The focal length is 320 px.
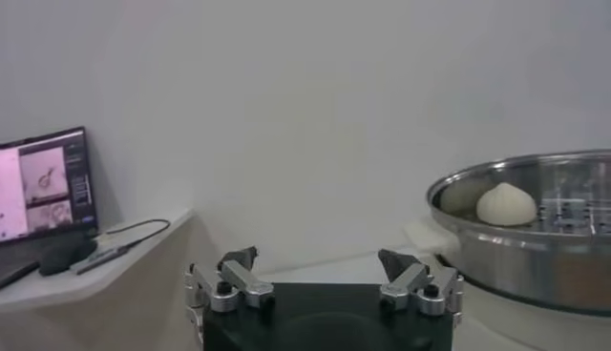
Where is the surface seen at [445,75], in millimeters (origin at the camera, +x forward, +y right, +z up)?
(679, 303, 227)

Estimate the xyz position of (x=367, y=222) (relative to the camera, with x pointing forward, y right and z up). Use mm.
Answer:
(748, 146, -100)

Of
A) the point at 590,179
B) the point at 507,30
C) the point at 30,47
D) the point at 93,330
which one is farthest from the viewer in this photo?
the point at 93,330

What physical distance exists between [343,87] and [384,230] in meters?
0.344

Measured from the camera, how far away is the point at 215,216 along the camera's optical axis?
782 mm

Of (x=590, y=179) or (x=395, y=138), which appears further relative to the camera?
(x=395, y=138)

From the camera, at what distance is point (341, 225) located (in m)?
0.754

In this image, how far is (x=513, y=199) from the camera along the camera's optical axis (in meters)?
0.457

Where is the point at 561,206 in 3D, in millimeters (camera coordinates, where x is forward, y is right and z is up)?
(467, 383, -39)

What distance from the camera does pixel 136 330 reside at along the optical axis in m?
0.866

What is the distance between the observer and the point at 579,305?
0.268m

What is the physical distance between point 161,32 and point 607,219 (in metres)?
0.876

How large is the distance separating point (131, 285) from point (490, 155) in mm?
954

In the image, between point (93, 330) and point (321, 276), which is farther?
point (93, 330)

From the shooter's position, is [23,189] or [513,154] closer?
[513,154]

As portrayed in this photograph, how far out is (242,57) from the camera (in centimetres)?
71.0

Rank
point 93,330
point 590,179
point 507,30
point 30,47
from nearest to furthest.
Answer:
point 590,179 < point 507,30 < point 30,47 < point 93,330

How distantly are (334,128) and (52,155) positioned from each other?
2.255 ft

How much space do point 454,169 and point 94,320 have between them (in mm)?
1030

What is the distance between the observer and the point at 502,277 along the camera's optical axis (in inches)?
12.05

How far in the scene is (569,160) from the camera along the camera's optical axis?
466 millimetres

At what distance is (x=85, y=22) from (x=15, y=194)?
44.6cm

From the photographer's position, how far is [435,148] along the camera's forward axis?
0.707m
